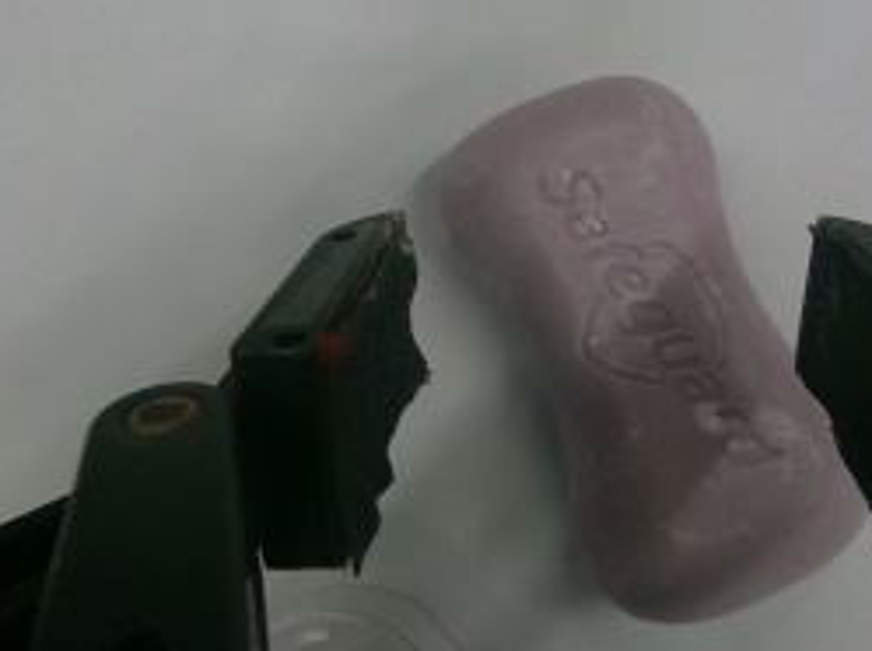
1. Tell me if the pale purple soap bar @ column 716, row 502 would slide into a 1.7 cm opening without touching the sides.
no
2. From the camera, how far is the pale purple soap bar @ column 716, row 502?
115 mm
